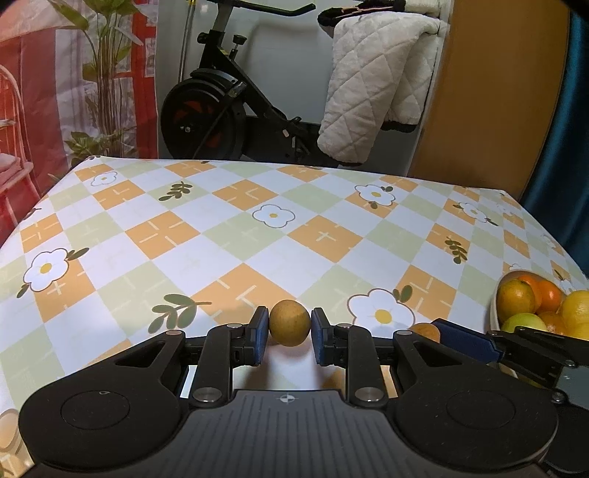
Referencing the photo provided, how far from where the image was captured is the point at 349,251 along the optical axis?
254 millimetres

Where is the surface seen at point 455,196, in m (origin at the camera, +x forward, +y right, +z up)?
(0.402, 0.284, 0.090)

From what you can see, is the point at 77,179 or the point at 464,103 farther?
the point at 464,103

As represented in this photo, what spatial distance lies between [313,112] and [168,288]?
3.914 feet

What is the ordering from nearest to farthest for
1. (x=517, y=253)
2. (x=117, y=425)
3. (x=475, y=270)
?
(x=117, y=425)
(x=475, y=270)
(x=517, y=253)

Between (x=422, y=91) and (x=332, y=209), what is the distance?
0.61 metres

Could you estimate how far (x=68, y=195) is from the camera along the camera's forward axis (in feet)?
0.89

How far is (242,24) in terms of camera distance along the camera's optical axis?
0.97 meters

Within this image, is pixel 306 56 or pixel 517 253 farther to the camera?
pixel 306 56

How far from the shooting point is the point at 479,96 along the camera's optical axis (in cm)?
42.9

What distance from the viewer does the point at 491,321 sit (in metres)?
0.18

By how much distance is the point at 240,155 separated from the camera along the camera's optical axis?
1.12 m

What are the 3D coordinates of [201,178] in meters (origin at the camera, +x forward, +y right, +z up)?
(0.327, -0.109, 0.089)

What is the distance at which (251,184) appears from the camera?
13.04 inches

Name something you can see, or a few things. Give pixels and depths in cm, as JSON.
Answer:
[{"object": "wooden panel", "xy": [489, 92], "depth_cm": 41.0}, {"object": "white quilted blanket", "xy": [376, 85], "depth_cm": 60.4}, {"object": "small round brown fruit", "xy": [289, 322], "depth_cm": 14.2}, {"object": "exercise bike", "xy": [221, 114], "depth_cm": 97.8}, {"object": "flowered tablecloth", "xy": [257, 236], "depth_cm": 25.4}]

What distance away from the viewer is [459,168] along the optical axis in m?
0.55

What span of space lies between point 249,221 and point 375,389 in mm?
225

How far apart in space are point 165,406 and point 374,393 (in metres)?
0.05
